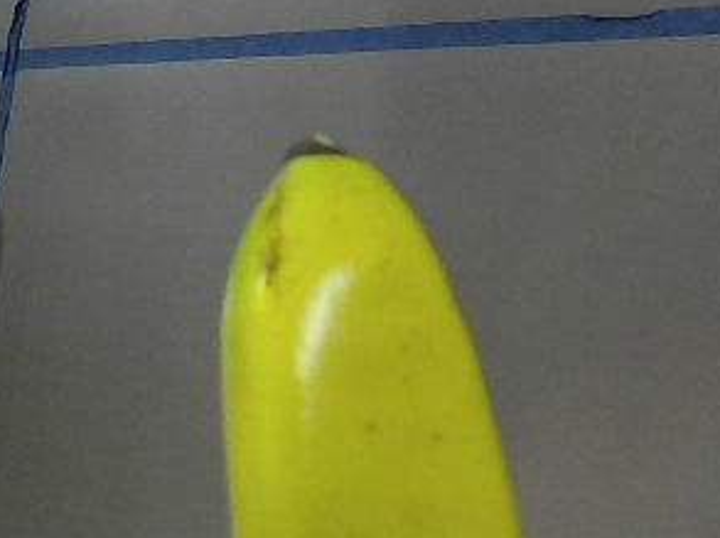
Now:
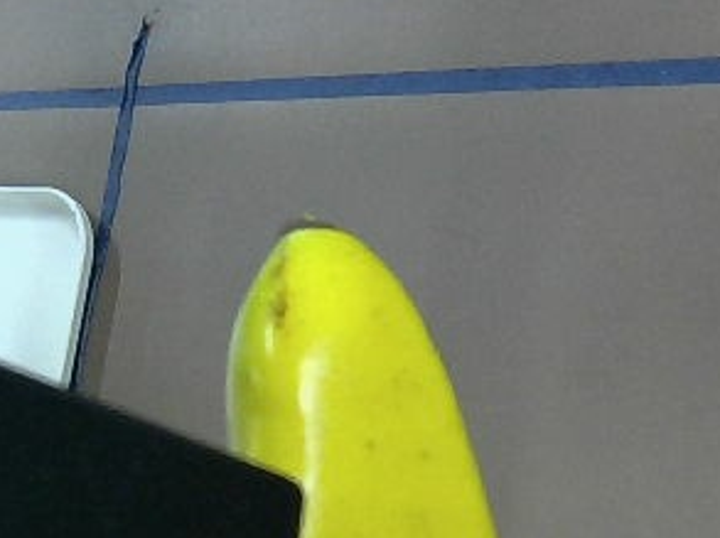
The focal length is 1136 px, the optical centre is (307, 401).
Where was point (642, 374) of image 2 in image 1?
[504, 333]
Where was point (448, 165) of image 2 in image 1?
[320, 127]
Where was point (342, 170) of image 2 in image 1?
[218, 133]
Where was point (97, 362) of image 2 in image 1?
out of view
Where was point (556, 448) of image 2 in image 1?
hidden
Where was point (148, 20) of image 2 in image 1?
out of view
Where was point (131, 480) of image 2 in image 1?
moved
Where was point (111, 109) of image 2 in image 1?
out of view
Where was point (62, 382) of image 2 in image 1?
out of view
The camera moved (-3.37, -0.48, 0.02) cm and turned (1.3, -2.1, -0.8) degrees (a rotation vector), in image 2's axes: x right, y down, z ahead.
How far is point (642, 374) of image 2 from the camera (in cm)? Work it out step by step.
Same point in image 1: (504, 333)
Lens distortion: small
With the camera's turn undone = (504, 333) rotated by (-1.3, 2.1, 0.8) degrees = (548, 362)
Shift in x = 548 - 642 = -94 px
Pixels from centre = 548 - 307 = 241 px
Depth = (focal length * move right - pixels from centre * move ahead) / shift = (1136 * (-3.37) - 241 * 0.02) / (-94) = (-3828.32 - 4.82) / (-94) = -3833.14 / (-94) = 40.8 cm
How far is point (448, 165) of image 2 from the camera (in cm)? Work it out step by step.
Same point in image 1: (320, 127)
Lens distortion: small
With the camera's turn undone = (320, 127) rotated by (-1.3, 2.1, 0.8) degrees = (365, 154)
Shift in x = 365 - 448 = -83 px
Pixels from centre = 365 - 307 = 58 px
Depth = (focal length * move right - pixels from centre * move ahead) / shift = (1136 * (-3.37) - 58 * 0.02) / (-83) = (-3828.32 - 1.16) / (-83) = -3829.48 / (-83) = 46.1 cm
